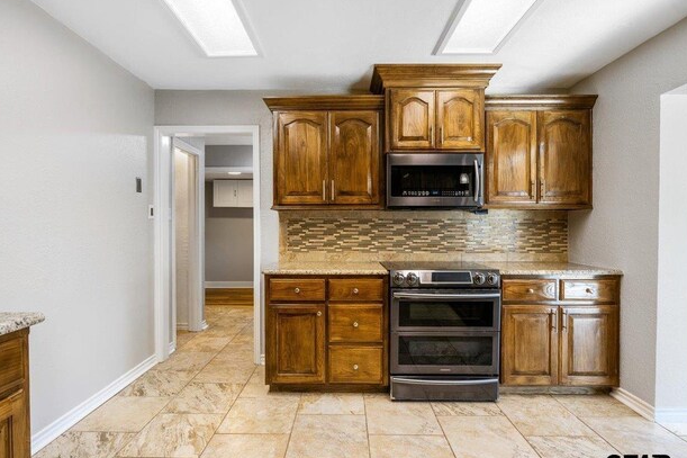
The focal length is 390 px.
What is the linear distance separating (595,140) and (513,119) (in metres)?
0.66

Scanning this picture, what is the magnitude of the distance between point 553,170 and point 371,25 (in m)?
1.84

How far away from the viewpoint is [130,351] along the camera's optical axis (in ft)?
10.1

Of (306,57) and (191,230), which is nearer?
(306,57)

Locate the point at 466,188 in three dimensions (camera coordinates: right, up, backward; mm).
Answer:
(936, 309, -2961)

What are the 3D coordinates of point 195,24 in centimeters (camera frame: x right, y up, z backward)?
(-91, 125, -237)

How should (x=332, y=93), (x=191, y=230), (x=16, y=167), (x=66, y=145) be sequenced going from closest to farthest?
1. (x=16, y=167)
2. (x=66, y=145)
3. (x=332, y=93)
4. (x=191, y=230)

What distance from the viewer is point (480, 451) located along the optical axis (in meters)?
2.11

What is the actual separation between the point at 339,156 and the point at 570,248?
2.19 m

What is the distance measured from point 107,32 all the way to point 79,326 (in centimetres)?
188

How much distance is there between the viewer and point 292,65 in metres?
2.94

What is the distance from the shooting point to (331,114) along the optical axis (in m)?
3.06

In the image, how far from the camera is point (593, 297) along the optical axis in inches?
109

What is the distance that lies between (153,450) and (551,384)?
262cm

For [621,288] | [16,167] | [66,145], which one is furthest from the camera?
[621,288]

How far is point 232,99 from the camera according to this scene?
3450 millimetres

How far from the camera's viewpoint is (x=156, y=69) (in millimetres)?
3004

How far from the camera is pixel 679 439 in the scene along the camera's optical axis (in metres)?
2.25

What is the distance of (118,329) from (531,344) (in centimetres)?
305

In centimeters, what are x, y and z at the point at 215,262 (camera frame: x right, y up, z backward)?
(-250, -66, -750)

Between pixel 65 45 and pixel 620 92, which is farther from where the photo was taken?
pixel 620 92

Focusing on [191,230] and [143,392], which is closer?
[143,392]

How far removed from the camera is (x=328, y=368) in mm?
2774
